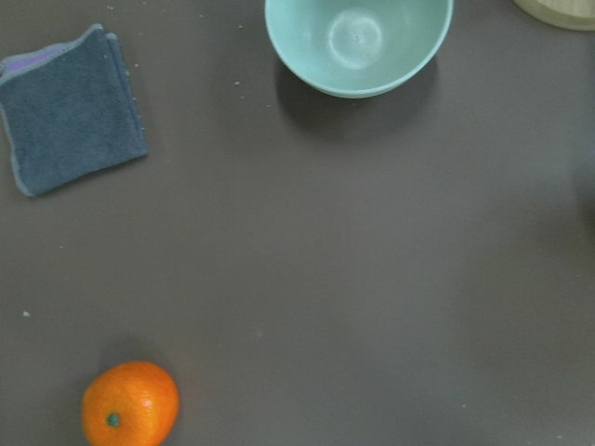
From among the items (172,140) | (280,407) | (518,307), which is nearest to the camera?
(518,307)

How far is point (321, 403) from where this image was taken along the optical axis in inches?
13.93

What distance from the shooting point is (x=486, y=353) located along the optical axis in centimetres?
33.8

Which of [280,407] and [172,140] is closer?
[280,407]

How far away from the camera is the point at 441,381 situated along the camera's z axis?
0.342 metres

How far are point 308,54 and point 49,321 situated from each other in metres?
0.330

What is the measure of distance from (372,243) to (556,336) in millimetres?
157

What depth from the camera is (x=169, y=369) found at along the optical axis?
0.374 meters

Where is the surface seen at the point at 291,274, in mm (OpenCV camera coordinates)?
(-6, 45, 363)

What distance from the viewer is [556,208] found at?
1.103 ft

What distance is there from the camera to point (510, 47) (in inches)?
13.68

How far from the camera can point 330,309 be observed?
35.7 centimetres

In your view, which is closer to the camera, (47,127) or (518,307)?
(518,307)

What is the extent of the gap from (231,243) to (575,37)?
32.6cm

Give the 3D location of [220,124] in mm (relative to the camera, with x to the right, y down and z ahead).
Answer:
(-68, -86, 378)

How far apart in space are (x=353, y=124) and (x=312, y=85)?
63 millimetres

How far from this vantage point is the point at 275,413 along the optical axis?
35.9 cm

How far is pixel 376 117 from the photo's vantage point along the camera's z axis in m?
0.359

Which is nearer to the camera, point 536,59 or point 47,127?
point 536,59

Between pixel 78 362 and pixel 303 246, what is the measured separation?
0.753ft

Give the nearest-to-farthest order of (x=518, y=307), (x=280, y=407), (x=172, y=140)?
(x=518, y=307) → (x=280, y=407) → (x=172, y=140)

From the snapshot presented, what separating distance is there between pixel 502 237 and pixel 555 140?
0.087 meters

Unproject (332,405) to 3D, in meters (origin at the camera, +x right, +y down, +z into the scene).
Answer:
(0.028, 0.151, 0.353)
